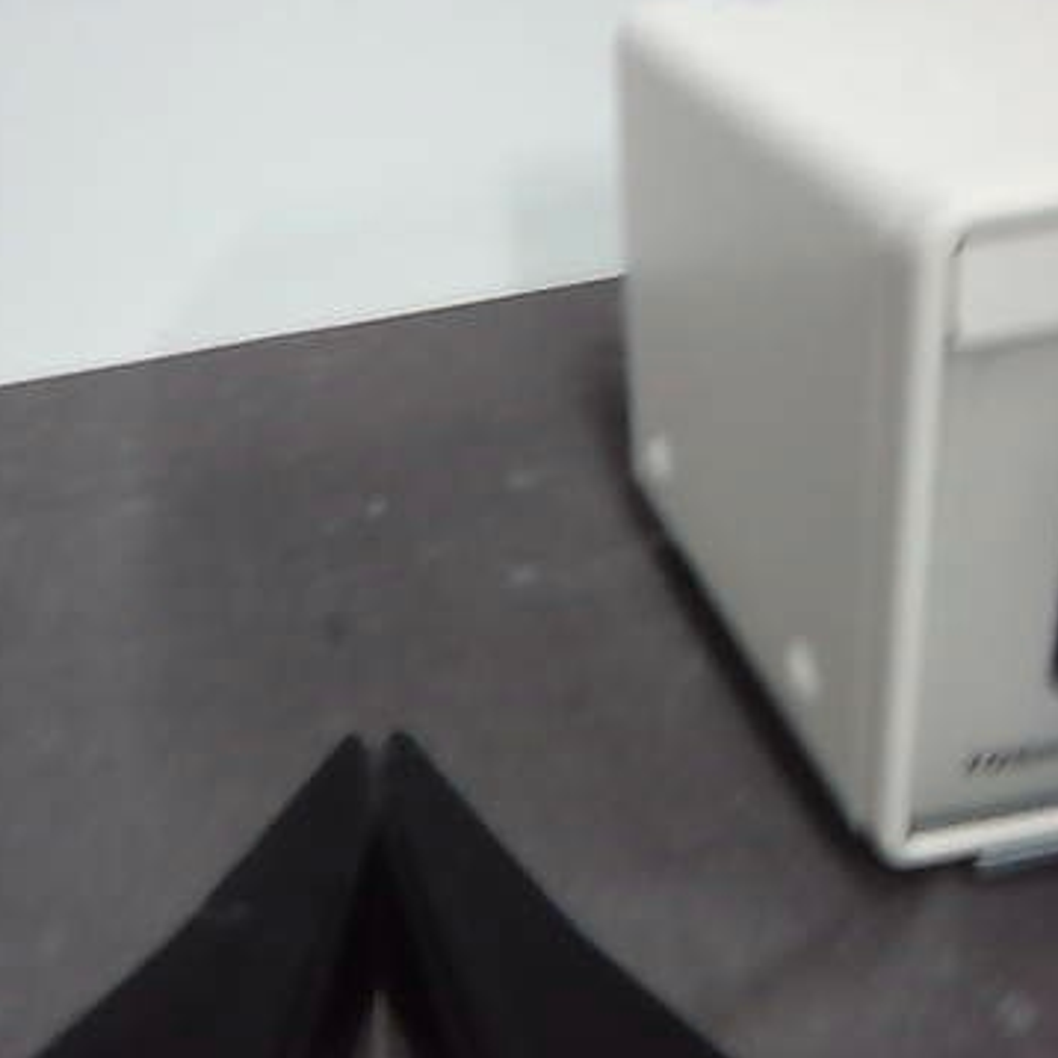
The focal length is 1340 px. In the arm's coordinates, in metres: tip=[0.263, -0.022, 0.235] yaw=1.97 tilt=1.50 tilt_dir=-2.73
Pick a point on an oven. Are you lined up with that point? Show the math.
Oven: pixel (982, 391)
Spot straight below the gripper: below the image
Offset right in the image ≈ 0.117 m
Offset up in the image ≈ 0.158 m
Image right, in the arm's axes = (cos(yaw), sin(yaw)) = (cos(1.97), sin(1.97)) = (-0.389, 0.921)
Image up, in the arm's axes = (-sin(yaw), cos(yaw)) = (-0.921, -0.389)
Move = offset right × image right + offset up × image up = 0.117 × (-0.389, 0.921) + 0.158 × (-0.921, -0.389) = (-0.191, 0.046) m
Target = tip + move = (0.263, -0.022) + (-0.191, 0.046) = (0.072, 0.024) m
Length of the move = √((-0.191)² + 0.046²) = 0.196 m
Lined up (within 0.02 m)? 0.196 ≥ 0.02, so no
